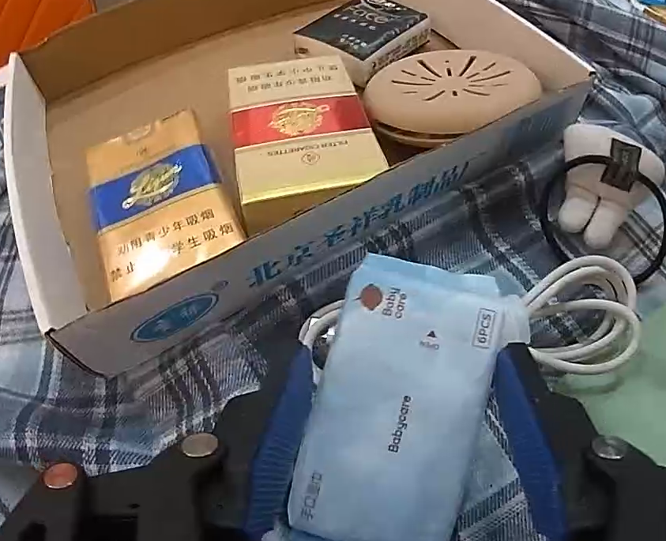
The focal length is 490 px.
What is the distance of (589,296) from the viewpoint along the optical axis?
0.544 ft

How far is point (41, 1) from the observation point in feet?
1.250

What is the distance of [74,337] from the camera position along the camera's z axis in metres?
0.127

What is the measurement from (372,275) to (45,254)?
113 mm

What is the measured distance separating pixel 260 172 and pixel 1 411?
126 millimetres

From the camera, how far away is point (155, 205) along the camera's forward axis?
0.546 feet

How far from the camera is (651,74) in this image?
22.9 cm

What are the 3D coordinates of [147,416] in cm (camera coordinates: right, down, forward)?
(-6.0, 4.7, 14.2)

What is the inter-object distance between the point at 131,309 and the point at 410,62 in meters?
0.171

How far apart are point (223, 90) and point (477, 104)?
0.130 metres

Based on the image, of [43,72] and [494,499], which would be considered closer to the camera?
[494,499]

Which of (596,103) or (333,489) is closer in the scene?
(333,489)

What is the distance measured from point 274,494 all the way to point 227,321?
3.07 inches

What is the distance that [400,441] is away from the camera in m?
0.114

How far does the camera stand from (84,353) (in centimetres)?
13.4

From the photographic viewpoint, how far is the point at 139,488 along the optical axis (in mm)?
76

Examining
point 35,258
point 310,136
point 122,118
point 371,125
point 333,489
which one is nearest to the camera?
point 333,489

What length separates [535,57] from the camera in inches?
8.16

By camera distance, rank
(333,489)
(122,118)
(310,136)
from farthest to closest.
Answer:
(122,118), (310,136), (333,489)

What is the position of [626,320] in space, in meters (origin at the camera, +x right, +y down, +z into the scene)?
(0.095, 0.018, 0.137)

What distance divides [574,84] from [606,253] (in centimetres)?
7.4

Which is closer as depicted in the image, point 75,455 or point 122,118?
point 75,455

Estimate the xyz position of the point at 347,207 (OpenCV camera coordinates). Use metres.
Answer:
(0.004, -0.020, 0.151)
